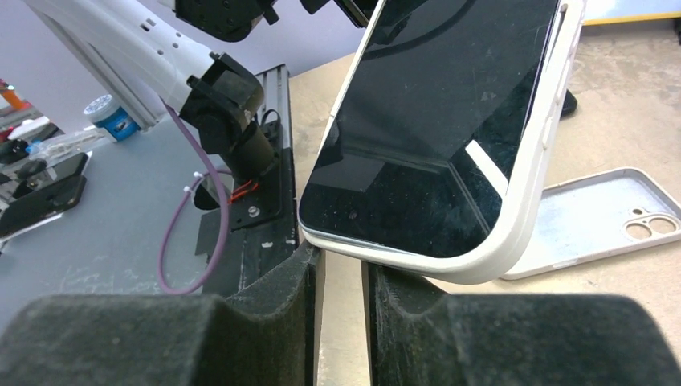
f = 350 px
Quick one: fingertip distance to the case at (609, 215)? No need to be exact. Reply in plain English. Right now, the case at (609, 215) is 264 mm from the gripper tips.
